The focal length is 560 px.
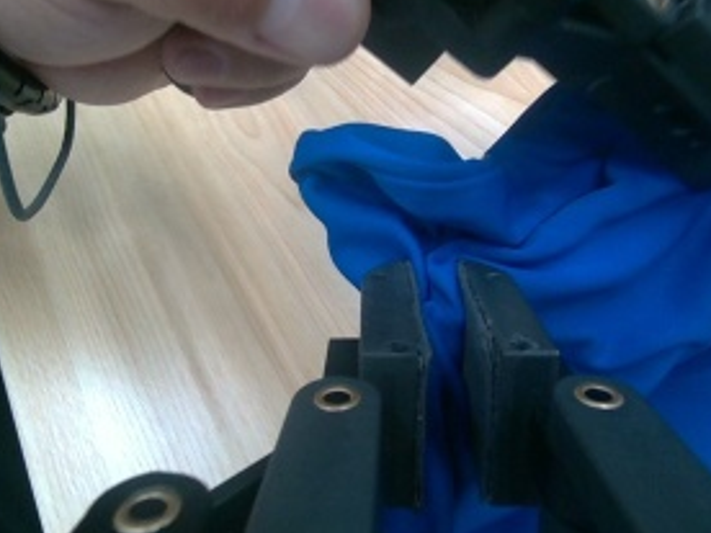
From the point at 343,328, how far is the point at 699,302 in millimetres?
130

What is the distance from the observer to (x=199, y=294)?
8.64 inches

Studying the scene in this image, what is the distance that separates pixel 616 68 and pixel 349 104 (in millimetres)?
197

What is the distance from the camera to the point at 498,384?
0.073 meters

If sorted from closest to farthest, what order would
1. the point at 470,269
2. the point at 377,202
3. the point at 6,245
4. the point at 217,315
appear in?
the point at 470,269 → the point at 377,202 → the point at 217,315 → the point at 6,245

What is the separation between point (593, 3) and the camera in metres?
0.085

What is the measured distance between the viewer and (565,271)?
0.104m

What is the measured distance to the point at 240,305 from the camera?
216mm

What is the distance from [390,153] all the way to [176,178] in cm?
16.0

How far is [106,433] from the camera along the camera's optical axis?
0.190 m

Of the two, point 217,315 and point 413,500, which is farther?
point 217,315

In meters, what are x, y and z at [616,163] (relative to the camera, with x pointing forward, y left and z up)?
(0.105, -0.050, 0.020)

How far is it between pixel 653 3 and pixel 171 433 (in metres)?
0.179

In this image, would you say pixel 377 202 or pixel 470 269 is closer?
pixel 470 269

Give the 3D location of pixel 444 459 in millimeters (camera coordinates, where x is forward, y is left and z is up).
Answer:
(88, -14, -31)

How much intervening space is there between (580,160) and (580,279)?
0.027m

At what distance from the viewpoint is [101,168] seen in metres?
0.258

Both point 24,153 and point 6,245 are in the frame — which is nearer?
point 6,245

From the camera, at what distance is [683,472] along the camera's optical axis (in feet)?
0.175

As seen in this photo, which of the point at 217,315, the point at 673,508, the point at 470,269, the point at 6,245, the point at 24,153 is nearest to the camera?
the point at 673,508

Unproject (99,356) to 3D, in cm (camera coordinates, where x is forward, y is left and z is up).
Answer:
(20.6, 9.2, -3.3)

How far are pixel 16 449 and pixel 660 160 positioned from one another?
0.300m

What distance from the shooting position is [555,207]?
11.1 centimetres
